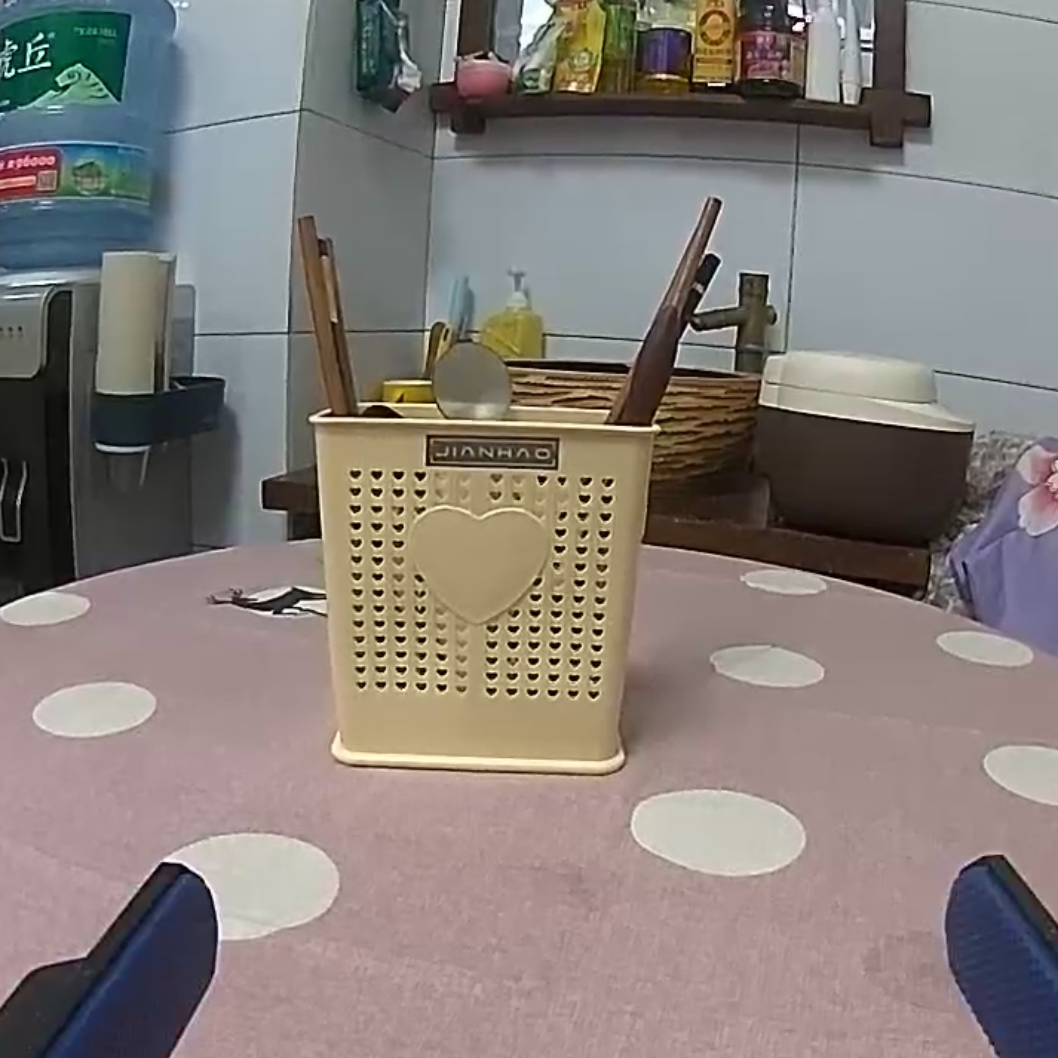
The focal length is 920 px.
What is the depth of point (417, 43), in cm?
122.1
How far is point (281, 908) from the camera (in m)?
0.290
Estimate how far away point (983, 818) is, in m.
0.368
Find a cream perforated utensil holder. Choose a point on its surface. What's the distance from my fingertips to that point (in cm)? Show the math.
Where the fingertips would meet: pixel (588, 859), depth ≈ 12.9 cm
Cream perforated utensil holder: pixel (475, 543), depth ≈ 36.5 cm
Forward = object depth − fingertip depth = 36.5 − 12.9 = 23.6 cm
Right of the fingertips ≈ -4.3 cm
Down from the fingertips ≈ -6.2 cm
Total distance = √(forward² + right² + down²) = √(23.6² + (-4.3)² + (-6.2)²) = 24.8 cm
